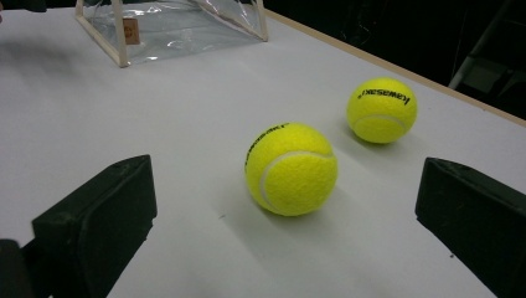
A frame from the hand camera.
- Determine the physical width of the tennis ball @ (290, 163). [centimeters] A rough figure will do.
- 6 cm wide.
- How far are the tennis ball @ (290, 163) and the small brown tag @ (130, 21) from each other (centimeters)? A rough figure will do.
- About 29 cm apart.
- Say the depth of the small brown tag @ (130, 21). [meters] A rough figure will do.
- Somewhere near 0.33 m.
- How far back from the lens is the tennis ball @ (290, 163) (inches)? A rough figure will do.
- Somewhere near 7 in.
